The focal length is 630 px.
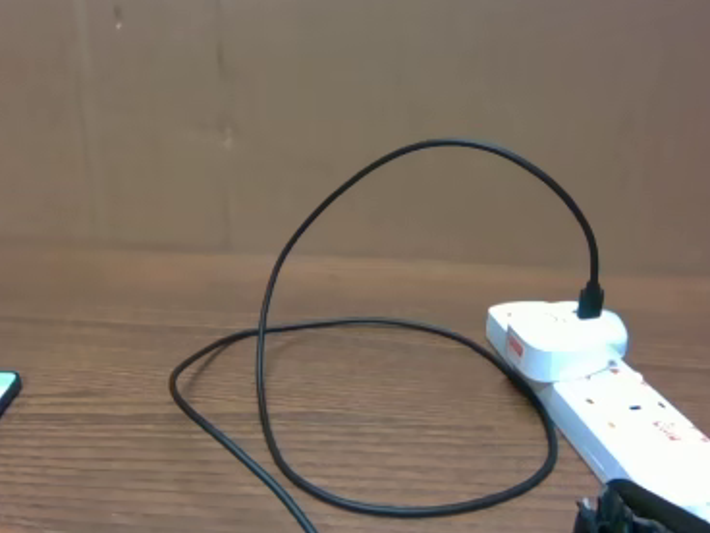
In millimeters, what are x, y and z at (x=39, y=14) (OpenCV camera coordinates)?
(-299, -239, 569)

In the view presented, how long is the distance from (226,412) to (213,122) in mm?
310

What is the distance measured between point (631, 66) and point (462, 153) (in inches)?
6.06

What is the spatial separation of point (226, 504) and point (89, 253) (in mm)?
394

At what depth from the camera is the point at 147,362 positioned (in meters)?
0.45

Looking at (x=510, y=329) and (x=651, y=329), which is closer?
(x=510, y=329)

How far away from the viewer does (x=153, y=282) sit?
0.57 metres

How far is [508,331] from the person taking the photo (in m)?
0.42

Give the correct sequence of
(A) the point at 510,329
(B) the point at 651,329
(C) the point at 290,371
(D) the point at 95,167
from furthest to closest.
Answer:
(D) the point at 95,167 → (B) the point at 651,329 → (C) the point at 290,371 → (A) the point at 510,329

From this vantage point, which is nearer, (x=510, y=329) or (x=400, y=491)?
(x=400, y=491)

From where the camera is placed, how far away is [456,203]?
2.005 feet

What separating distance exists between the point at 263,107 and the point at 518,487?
1.319ft

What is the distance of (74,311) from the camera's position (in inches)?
20.39

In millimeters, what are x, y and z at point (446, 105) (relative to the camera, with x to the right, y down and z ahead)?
(81, -145, 577)

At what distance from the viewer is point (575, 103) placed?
0.57 metres

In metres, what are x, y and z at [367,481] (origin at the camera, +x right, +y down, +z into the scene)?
(0.006, 0.120, 0.350)

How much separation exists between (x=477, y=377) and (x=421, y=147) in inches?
8.65

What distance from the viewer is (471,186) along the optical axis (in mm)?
604

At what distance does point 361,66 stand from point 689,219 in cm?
32.9

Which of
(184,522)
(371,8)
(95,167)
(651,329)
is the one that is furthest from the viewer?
(95,167)

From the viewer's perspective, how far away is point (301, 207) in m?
0.62

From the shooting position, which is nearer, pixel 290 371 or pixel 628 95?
pixel 290 371

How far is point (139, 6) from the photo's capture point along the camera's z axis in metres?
0.56
